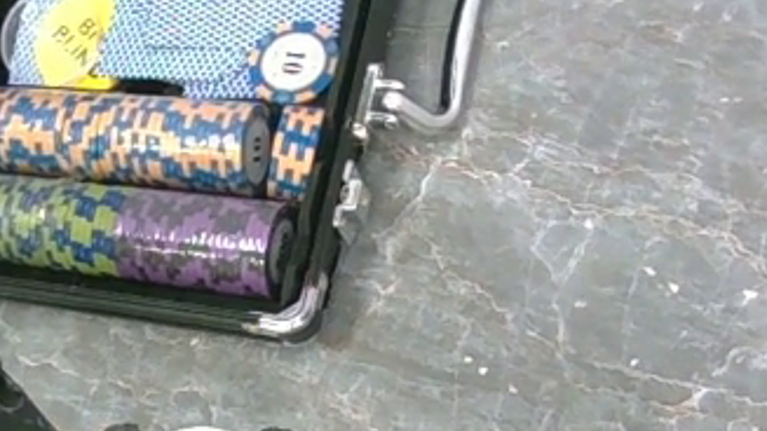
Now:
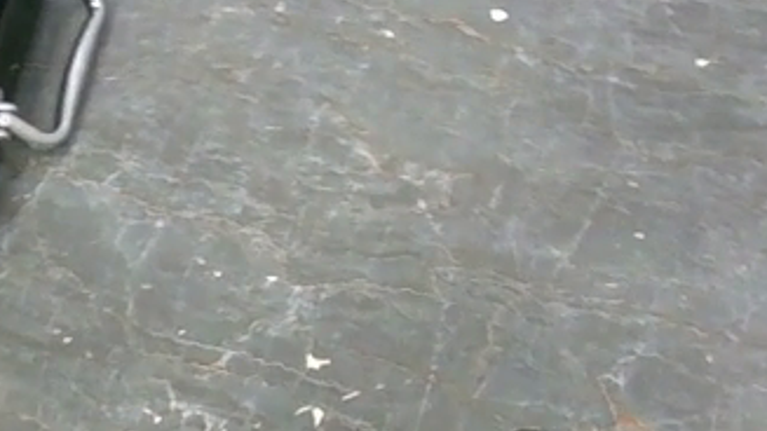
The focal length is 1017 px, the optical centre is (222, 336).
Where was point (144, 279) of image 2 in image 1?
[575, 295]
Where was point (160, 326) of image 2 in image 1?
[604, 355]
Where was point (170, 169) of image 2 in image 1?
[594, 156]
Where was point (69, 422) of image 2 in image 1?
out of view
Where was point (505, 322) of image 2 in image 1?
out of view
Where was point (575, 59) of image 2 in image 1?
out of view
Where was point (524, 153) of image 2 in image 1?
out of view
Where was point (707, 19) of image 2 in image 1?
out of view
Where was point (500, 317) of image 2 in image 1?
out of view
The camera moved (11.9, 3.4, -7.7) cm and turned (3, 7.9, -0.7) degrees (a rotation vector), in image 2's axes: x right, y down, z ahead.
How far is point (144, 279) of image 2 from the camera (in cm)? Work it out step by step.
In image 1: (575, 295)
Lens distortion: small
Without the rotation = (575, 295) rotated by (-3, -7.9, 0.7) degrees = (424, 352)
Disparity in x = 424 - 144 = 280 px
Pixels from centre = 424 - 222 = 202 px
Depth = (focal length * move right - pixels from centre * move ahead) / disparity = (1017 * 11.9 - 202 * (-7.7)) / 280 = (12102.3 - (-1555.4)) / 280 = 13657.7 / 280 = 48.8 cm
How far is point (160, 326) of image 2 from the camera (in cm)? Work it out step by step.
In image 1: (604, 355)
Lens distortion: small
Without the rotation = (604, 355) rotated by (-3, -7.9, 0.7) degrees = (451, 410)
Disparity in x = 451 - 160 = 291 px
Pixels from centre = 451 - 222 = 229 px
Depth = (focal length * move right - pixels from centre * move ahead) / disparity = (1017 * 11.9 - 229 * (-7.7)) / 291 = (12102.3 - (-1763.3)) / 291 = 13865.6 / 291 = 47.6 cm
